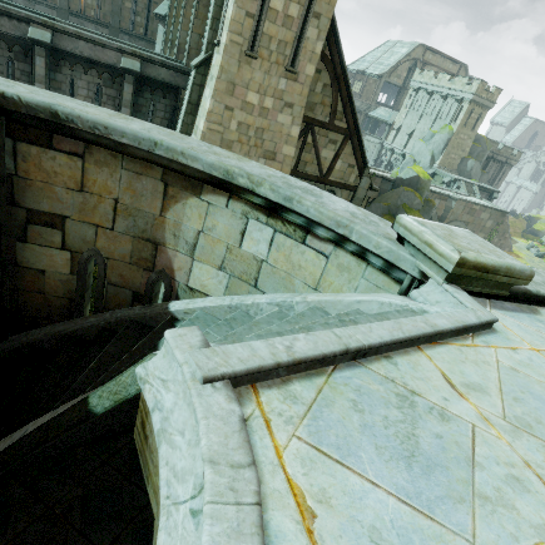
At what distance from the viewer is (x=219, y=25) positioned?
1555 centimetres

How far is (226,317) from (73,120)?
274 centimetres

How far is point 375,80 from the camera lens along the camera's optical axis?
226ft

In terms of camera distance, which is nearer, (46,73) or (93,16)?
(46,73)

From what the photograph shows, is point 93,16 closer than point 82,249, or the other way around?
point 82,249

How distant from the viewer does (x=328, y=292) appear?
4.55m

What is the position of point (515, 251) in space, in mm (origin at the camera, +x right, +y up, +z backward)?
(33228, 2630, -55998)

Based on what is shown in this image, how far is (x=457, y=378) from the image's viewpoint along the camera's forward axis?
229 cm

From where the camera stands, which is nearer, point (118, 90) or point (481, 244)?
point (481, 244)

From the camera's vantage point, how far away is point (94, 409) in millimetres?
2685

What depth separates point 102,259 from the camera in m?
5.40

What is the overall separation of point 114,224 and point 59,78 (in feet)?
50.7

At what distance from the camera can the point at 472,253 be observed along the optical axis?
11.2ft

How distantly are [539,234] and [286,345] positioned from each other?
7518 cm

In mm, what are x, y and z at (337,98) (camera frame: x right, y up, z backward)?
(2894, 7673, -18913)

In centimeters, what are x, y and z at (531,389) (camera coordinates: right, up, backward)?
(162, -74, -246)

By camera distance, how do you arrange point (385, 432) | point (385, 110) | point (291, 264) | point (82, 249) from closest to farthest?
point (385, 432) < point (291, 264) < point (82, 249) < point (385, 110)

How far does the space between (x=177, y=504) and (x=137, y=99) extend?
1986 centimetres

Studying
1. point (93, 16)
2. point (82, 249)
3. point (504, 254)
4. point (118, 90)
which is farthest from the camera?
point (93, 16)

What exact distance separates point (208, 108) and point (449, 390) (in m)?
15.0

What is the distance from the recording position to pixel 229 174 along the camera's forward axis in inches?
183

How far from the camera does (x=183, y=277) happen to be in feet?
17.7

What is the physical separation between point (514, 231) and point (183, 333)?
74.4 m
